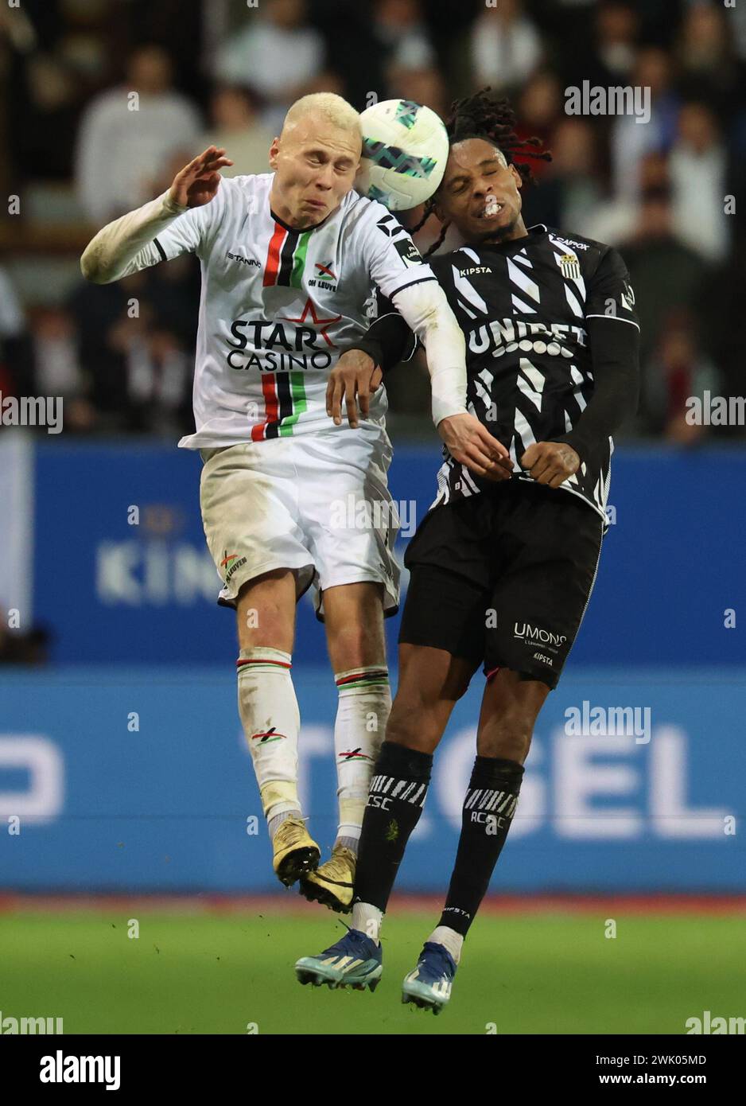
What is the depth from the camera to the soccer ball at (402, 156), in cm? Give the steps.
Opposite edges: (402, 99), (402, 212)
Physical span across the view ≈ 33.3 cm
Apparent span = 212 - 99 = 113 px
Focal length ≈ 1840 px
Depth = focal length · physical span / apparent span = 1840 · 33.3 / 113 = 542.2 cm
